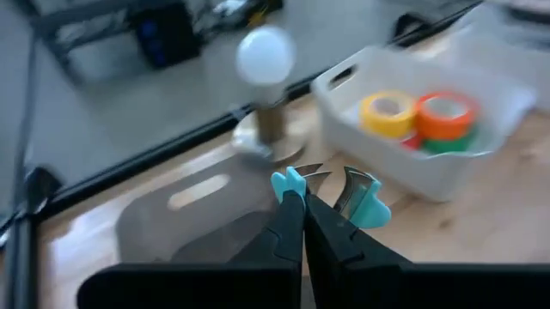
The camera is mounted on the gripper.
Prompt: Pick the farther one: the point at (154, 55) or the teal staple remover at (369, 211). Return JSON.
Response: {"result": "point at (154, 55)"}

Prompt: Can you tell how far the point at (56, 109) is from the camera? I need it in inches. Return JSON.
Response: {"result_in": 70.7}

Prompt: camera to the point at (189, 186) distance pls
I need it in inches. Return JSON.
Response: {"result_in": 14.0}

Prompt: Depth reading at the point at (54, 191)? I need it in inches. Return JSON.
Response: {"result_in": 12.8}

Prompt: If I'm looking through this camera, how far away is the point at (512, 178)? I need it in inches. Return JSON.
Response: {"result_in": 14.4}

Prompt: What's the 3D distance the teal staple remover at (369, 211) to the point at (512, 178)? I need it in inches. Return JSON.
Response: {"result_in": 13.8}

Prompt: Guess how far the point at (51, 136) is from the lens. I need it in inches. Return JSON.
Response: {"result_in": 63.4}

